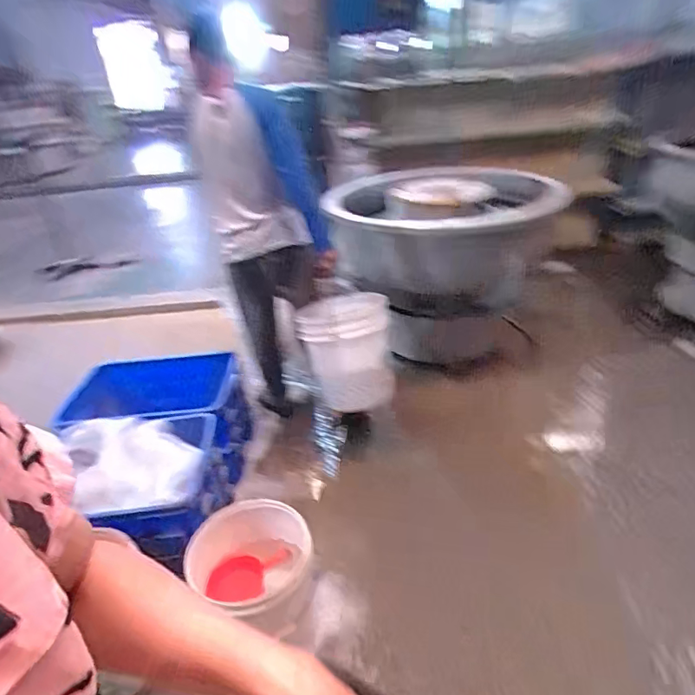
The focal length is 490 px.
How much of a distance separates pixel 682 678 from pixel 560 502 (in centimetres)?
68.7

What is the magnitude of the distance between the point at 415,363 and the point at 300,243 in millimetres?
900

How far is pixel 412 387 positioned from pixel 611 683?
1.077 m

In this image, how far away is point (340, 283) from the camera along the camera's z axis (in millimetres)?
2121

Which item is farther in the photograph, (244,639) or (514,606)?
(514,606)

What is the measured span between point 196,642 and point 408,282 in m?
1.794

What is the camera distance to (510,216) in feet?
6.860

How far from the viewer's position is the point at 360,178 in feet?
8.884

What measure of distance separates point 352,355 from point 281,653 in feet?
4.554

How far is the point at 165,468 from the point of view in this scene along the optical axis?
1.403 metres

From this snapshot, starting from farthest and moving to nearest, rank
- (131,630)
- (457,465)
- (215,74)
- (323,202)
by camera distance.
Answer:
(323,202), (457,465), (215,74), (131,630)

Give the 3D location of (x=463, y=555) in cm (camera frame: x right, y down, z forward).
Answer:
(44.0, 79.3, 185.8)

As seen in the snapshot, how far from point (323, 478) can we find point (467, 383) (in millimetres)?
693

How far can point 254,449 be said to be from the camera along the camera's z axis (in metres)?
1.883

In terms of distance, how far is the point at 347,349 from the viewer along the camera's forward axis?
5.471 ft

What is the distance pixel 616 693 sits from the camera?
49.55 inches

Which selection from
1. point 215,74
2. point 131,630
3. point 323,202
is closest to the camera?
point 131,630

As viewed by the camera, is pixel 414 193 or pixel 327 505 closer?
pixel 327 505

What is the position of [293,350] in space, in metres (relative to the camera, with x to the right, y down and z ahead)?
(-0.224, 0.013, 2.017)

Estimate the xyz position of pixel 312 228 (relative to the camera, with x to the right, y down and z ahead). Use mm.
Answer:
(-125, -423, 1734)

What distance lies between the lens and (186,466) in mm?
1404

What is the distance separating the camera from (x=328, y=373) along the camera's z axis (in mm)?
1774

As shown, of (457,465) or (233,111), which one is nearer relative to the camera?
(233,111)
